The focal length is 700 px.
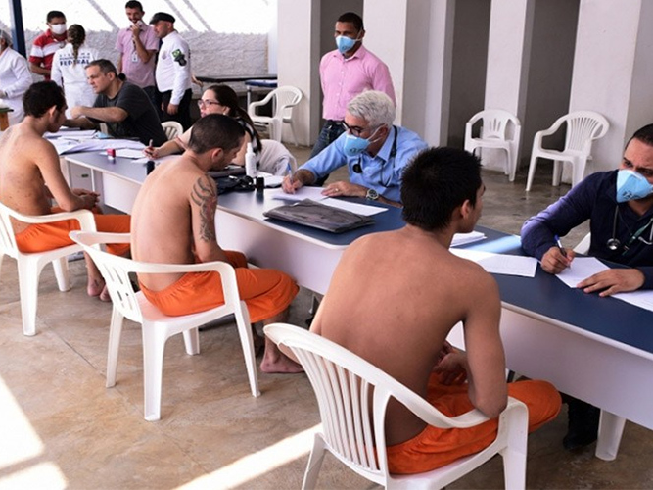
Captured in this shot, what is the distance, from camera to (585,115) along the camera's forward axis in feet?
22.6

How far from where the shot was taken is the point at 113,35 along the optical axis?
10144 millimetres

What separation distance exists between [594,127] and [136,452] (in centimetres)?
573

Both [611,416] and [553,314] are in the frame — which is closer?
[553,314]

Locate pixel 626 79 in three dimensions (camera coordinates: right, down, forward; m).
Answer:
(2.76, -1.52, 6.60)

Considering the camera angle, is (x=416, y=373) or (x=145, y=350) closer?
(x=416, y=373)

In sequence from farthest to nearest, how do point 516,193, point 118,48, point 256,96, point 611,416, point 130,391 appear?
point 256,96, point 118,48, point 516,193, point 130,391, point 611,416

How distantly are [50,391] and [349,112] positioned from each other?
1836 mm

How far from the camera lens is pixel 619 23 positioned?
6571 mm

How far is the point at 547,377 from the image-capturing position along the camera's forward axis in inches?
83.1

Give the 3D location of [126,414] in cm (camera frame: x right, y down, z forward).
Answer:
(-79, 67, 277)

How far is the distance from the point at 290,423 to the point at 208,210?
0.89 meters

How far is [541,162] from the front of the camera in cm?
883

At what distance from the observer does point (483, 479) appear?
2.39 metres

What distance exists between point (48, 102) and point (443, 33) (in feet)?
17.9

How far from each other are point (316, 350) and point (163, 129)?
4262mm

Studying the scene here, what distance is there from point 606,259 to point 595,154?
470 cm

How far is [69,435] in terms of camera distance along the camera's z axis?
2.61 m

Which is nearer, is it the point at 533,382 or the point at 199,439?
the point at 533,382

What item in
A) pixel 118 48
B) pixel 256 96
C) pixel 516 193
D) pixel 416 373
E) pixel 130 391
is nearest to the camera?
pixel 416 373

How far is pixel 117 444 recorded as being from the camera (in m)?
2.56

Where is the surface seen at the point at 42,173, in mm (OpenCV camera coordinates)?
(-1450, -363, 3536)

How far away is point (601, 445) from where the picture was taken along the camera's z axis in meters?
2.53
